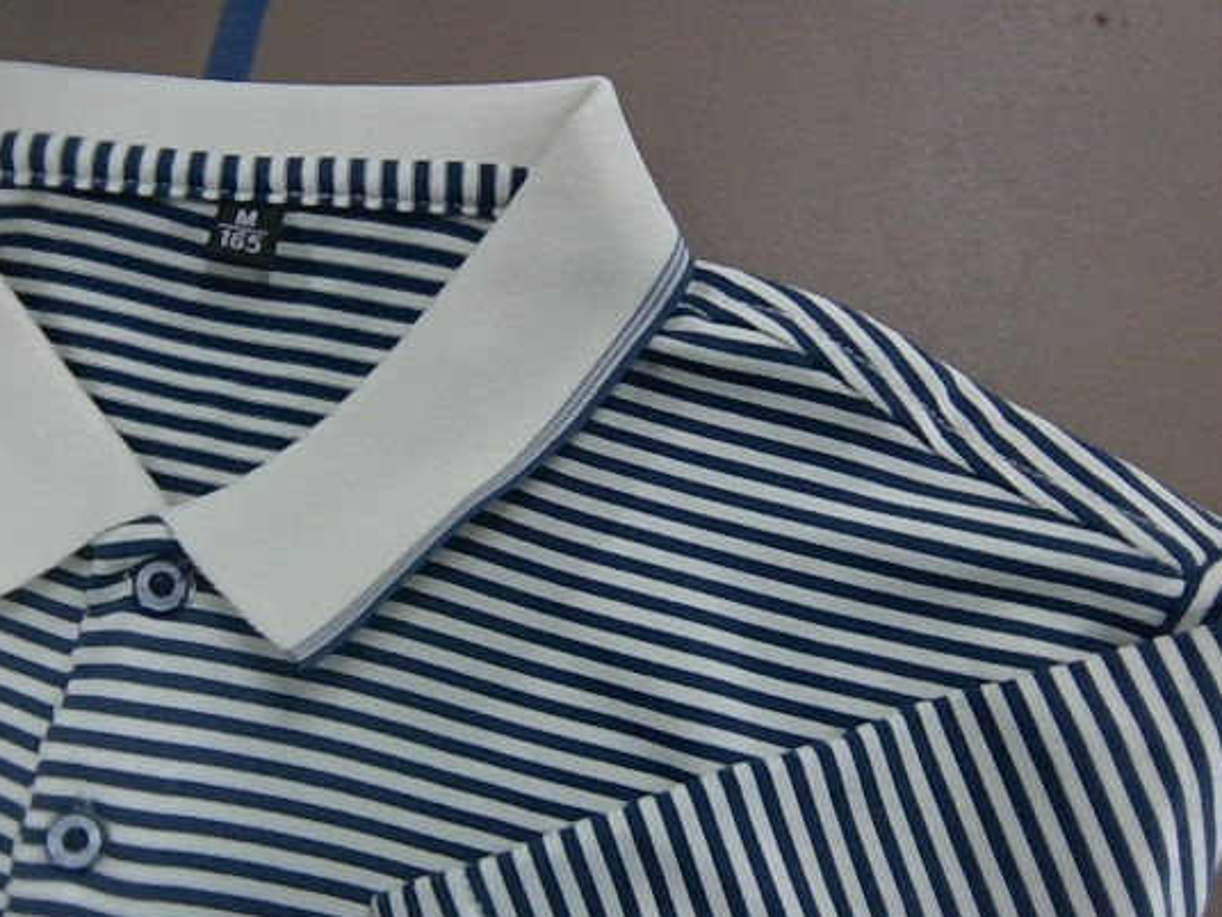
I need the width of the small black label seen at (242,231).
13 mm
